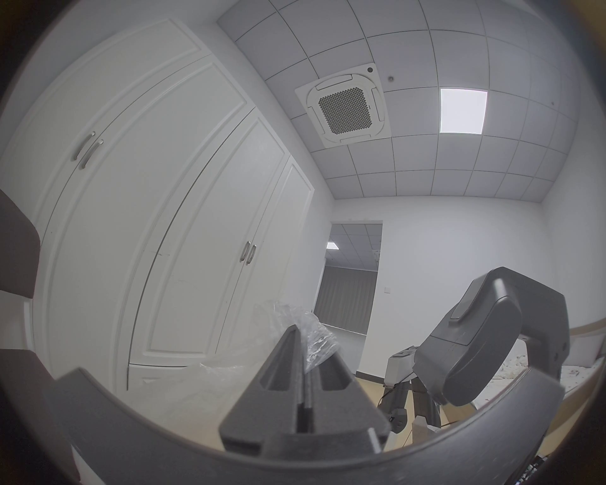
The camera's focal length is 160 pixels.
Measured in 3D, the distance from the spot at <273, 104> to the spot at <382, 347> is 3.4 metres.
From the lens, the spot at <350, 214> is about 3.0 metres away.
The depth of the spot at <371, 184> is 2.5 metres.
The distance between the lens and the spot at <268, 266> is 1.0 metres.
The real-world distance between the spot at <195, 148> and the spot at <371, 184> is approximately 2.6 metres.
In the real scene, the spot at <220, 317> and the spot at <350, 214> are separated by 2.8 metres, point to point.
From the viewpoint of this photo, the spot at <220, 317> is 0.7 metres away.
